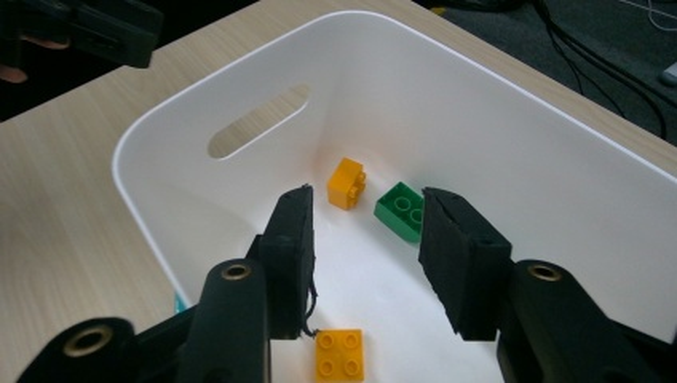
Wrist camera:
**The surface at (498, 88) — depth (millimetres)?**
187 millimetres

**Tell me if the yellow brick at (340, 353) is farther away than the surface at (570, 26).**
no

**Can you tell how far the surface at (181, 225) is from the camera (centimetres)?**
21.1 centimetres

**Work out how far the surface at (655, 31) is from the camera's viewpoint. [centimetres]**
142.9 centimetres

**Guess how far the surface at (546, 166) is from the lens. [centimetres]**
19.2 centimetres

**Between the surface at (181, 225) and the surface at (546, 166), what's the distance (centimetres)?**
21.6 centimetres

